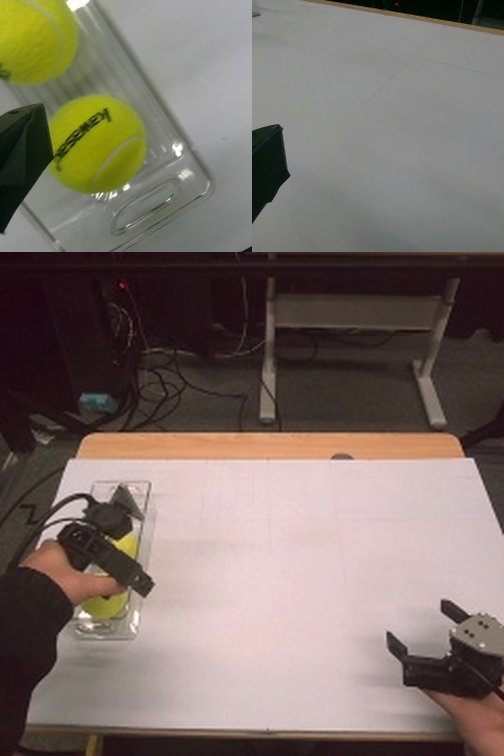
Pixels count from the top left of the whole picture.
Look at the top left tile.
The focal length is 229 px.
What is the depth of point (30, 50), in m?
0.13
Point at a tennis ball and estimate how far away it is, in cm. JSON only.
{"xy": [98, 143], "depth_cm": 13.5}
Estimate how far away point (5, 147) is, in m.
0.06
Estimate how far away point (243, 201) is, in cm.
21.5
